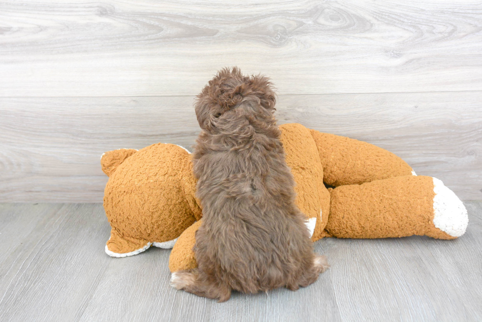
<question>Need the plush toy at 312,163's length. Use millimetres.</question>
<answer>568 mm</answer>
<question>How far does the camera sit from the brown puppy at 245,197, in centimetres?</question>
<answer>62.3 cm</answer>
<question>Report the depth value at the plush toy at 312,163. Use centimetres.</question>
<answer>75.5 cm</answer>
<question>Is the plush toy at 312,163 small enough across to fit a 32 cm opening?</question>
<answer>yes</answer>
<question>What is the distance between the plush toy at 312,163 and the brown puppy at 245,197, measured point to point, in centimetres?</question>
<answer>17.9 cm</answer>
